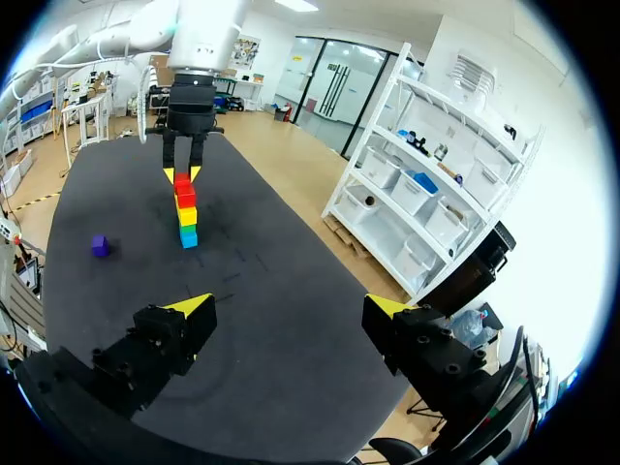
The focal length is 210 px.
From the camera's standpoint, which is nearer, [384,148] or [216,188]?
[216,188]

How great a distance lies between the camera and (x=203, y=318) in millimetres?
91

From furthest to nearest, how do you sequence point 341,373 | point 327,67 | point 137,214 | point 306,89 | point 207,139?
point 306,89 → point 327,67 → point 207,139 → point 137,214 → point 341,373

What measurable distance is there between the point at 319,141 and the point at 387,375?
12.437ft

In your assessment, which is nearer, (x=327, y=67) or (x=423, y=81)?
(x=423, y=81)

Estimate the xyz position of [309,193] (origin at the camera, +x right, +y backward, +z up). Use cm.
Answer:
(13.3, -214.0, 34.2)

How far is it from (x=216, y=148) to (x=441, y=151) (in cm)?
138.6

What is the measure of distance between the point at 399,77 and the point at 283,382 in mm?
1697

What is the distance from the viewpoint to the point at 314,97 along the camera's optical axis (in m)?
3.415

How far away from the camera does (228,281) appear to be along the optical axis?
0.356 metres

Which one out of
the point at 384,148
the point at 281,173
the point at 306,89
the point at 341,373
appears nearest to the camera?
the point at 341,373

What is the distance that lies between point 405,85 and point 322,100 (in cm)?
252.5

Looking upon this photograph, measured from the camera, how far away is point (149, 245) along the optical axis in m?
0.337

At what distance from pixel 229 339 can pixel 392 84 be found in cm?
165.0

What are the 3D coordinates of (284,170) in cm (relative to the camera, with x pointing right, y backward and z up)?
(-14.6, -231.9, 63.5)

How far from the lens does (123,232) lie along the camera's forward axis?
32.7cm

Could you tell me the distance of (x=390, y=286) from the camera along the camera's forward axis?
153.7 centimetres

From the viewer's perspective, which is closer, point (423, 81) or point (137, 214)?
point (137, 214)

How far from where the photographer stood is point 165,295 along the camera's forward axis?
285mm

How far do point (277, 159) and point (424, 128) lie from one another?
174.6cm

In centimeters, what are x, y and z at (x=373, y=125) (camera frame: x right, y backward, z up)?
(57.3, -132.8, 75.2)

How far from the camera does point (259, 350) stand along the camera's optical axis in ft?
0.925

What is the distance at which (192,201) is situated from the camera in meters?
0.325
